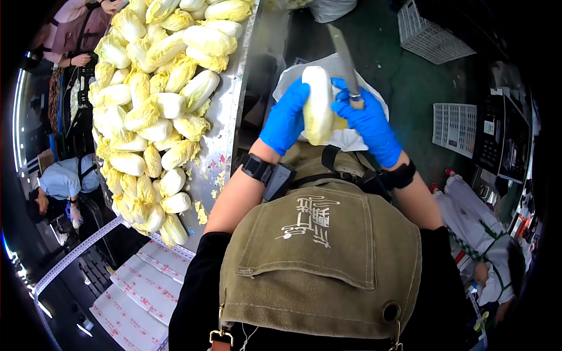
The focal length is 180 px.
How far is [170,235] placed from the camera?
2.154 ft

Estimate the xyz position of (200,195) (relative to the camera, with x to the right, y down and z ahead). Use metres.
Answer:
(-0.267, 0.071, 0.627)

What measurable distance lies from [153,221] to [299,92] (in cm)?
67.9

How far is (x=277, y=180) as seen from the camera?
0.30m

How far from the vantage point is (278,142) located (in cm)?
30.0

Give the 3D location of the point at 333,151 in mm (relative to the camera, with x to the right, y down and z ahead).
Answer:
(135, -56, 378)

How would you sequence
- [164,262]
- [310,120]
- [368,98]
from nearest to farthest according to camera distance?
[368,98] < [310,120] < [164,262]

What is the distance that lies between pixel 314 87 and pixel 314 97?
0.051 ft

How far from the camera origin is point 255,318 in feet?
0.32

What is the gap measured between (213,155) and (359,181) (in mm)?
434

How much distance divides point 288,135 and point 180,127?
359 millimetres

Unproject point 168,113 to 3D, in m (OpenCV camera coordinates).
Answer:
(-0.290, -0.177, 0.419)

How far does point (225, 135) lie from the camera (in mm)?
525

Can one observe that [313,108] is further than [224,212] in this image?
No

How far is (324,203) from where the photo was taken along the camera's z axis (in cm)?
22.1

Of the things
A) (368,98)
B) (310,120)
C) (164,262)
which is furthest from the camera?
(164,262)

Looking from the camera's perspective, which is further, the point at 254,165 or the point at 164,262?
the point at 164,262

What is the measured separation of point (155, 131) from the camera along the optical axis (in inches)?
17.66

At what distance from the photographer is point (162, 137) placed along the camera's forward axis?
0.46 meters

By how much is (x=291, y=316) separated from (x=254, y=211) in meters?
0.16

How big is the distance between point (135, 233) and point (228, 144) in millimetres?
1633

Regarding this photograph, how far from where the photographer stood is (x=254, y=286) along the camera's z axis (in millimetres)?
130
